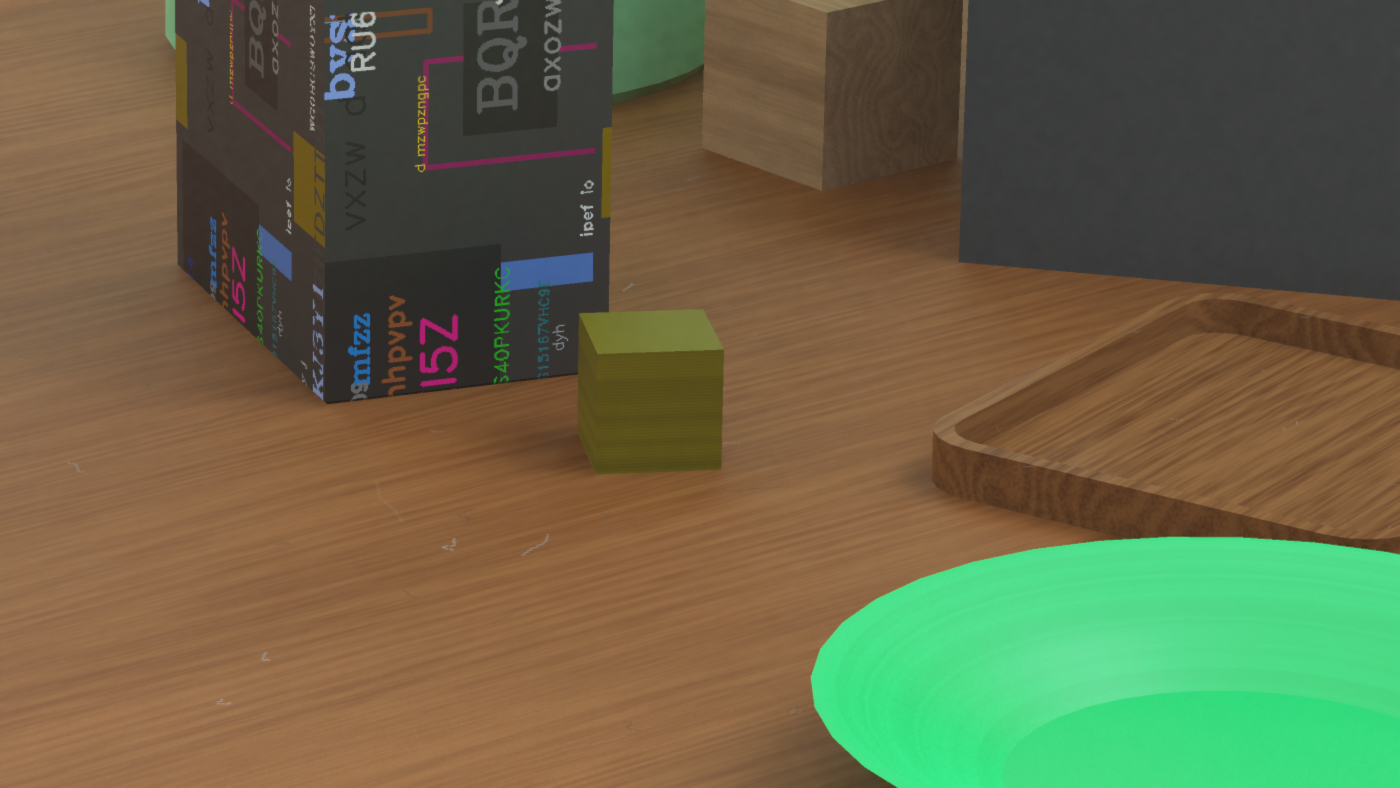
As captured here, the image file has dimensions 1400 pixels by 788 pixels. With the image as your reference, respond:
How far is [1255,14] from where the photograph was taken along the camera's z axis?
1272mm

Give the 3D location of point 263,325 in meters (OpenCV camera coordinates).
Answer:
(-0.094, -0.015, 1.237)

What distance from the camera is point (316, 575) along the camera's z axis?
1.11m

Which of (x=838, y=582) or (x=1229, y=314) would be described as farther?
(x=1229, y=314)

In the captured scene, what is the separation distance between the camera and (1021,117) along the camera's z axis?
1292mm

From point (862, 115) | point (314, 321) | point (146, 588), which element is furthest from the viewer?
point (862, 115)

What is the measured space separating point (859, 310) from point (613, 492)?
0.13 meters

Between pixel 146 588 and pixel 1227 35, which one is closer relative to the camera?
pixel 146 588

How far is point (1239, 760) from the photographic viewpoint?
3.361ft

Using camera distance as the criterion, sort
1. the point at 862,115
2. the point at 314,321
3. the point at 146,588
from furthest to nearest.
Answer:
the point at 862,115
the point at 314,321
the point at 146,588

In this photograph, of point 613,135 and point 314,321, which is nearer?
point 314,321

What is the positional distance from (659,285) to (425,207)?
10.0 cm

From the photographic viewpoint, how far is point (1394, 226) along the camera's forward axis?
1.28 metres

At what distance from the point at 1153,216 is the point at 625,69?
0.18 metres

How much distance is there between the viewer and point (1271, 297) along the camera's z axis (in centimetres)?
128.6

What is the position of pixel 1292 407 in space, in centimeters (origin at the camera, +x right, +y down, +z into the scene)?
(12.4, 0.3, 120.7)

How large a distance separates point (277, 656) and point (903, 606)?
0.390ft

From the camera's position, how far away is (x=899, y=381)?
4.026ft

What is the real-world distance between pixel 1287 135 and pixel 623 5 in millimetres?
201

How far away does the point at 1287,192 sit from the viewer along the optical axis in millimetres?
1284

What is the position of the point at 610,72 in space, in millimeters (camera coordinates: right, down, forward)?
(-19, -67, 1207)

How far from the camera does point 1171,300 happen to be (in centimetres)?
124.9

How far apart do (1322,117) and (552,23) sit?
187mm
